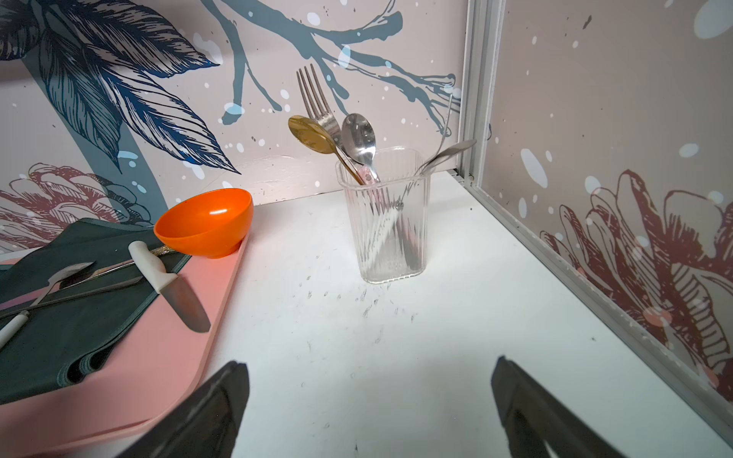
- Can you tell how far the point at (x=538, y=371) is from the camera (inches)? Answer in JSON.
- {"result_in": 7.6}
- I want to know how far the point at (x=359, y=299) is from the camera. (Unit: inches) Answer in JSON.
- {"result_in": 10.5}
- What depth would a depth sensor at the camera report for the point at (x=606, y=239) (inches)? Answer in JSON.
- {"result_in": 11.1}
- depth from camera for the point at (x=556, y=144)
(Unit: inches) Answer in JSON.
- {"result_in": 12.7}
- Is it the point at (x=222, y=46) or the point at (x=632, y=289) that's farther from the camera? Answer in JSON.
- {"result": "point at (x=222, y=46)"}
